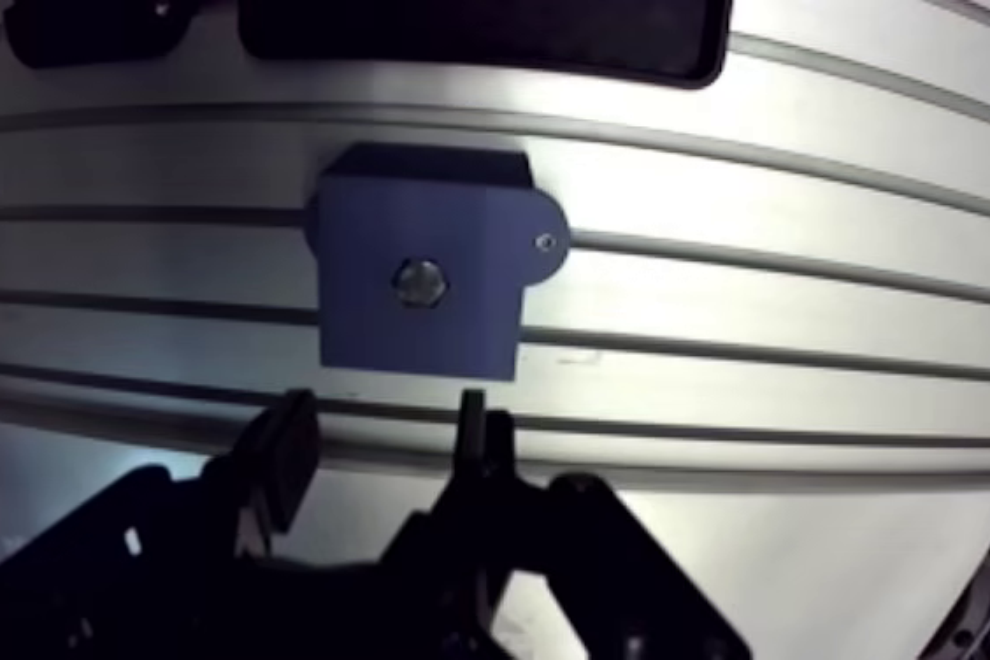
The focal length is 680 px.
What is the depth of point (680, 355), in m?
0.33
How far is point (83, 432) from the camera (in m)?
0.34
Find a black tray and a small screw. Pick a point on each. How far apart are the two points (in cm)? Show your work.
Black tray: pixel (639, 39), depth ≈ 25.6 cm
Small screw: pixel (418, 283), depth ≈ 23.3 cm
Gap across the image ≈ 13.7 cm
Depth gap = 25.6 - 23.3 = 2.3 cm
Total distance = sqrt(gap across the image^2 + depth gap^2) = sqrt(13.7^2 + 2.3^2) = 13.9 cm
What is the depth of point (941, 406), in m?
0.34
